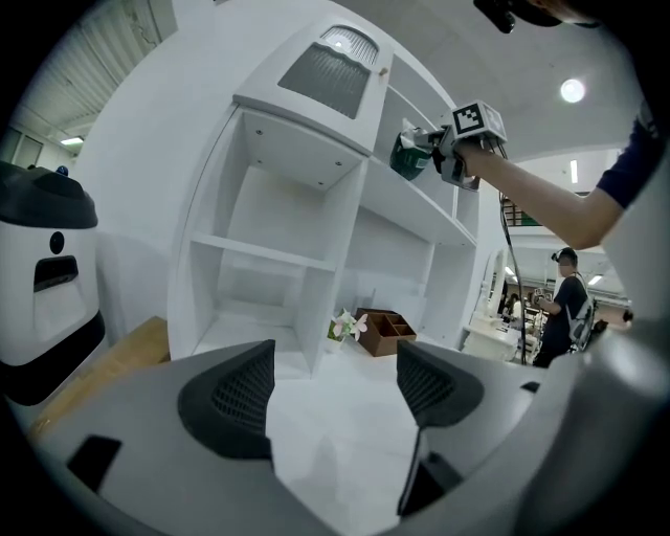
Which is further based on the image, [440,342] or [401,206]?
[440,342]

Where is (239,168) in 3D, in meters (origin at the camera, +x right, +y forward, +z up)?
(-0.234, 0.306, 0.239)

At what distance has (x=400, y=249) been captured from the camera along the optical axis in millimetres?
727

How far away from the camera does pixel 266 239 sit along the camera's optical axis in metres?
0.503

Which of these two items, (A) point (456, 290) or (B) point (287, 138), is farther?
(A) point (456, 290)

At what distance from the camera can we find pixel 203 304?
11.31 inches

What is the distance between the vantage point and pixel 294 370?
307 millimetres

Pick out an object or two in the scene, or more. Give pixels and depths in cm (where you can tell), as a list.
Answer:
- pack (409, 155): 31.2 cm
- person (565, 304)

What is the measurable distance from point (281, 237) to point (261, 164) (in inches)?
9.34

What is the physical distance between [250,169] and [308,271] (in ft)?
1.313

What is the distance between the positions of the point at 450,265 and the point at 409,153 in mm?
638

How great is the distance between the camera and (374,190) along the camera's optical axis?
17.07 inches

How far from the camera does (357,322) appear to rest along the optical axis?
41.2 centimetres

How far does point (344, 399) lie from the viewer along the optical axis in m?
0.257

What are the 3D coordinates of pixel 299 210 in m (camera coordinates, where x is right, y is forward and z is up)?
(-0.132, 0.534, 0.201)

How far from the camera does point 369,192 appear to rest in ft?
1.491

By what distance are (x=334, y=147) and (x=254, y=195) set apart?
333 mm

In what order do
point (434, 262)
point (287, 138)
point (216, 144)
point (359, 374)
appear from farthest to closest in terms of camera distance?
1. point (434, 262)
2. point (359, 374)
3. point (287, 138)
4. point (216, 144)
